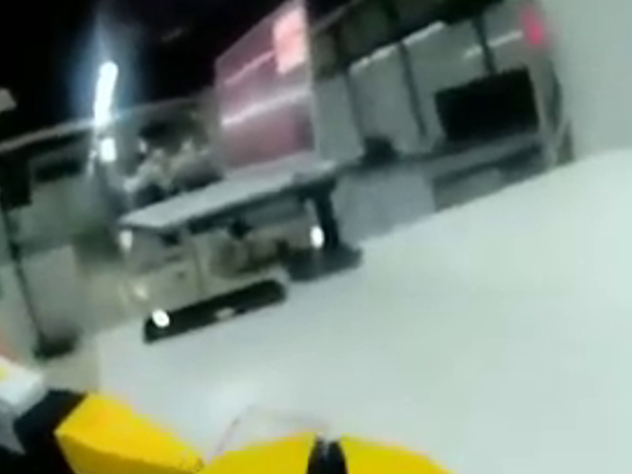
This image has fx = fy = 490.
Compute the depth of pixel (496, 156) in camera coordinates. 249.3 centimetres
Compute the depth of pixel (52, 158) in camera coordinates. 385.7 centimetres
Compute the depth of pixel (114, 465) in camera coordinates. 11.2 centimetres
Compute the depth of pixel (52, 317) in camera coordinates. 349.9 centimetres
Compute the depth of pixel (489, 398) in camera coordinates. 25.6 centimetres
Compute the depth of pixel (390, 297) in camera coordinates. 48.2 centimetres
